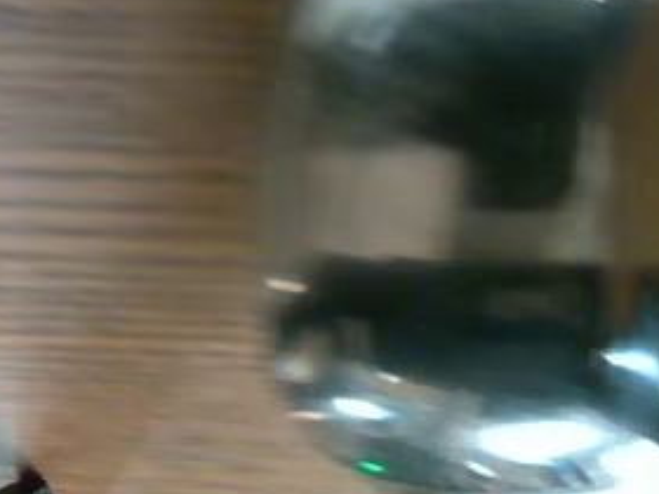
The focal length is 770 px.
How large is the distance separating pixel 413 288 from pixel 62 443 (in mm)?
51

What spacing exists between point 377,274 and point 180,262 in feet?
0.068

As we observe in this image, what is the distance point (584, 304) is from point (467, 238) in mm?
12

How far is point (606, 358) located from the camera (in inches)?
2.70

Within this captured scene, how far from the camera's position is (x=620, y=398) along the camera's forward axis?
0.070 m

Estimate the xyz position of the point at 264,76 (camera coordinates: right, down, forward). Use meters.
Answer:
(-0.005, -0.015, 0.067)

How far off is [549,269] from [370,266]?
1.7 cm

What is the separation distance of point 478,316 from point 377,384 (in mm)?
12

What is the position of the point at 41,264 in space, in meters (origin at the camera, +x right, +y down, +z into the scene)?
(-0.029, 0.002, 0.081)

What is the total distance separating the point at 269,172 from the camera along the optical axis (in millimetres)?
72

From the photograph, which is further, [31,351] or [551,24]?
[31,351]

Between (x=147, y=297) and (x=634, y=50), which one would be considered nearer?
(x=634, y=50)

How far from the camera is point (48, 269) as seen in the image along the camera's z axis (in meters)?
0.081

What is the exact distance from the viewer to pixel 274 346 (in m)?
0.083

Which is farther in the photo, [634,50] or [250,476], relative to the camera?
[250,476]

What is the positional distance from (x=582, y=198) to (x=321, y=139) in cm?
2.4

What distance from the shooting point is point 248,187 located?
73 millimetres

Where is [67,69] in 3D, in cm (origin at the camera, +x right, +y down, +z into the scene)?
(-2.2, -1.5, 6.9)

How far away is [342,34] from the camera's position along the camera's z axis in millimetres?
64

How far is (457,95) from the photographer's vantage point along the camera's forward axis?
2.56 inches

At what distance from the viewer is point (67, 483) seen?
0.100 m
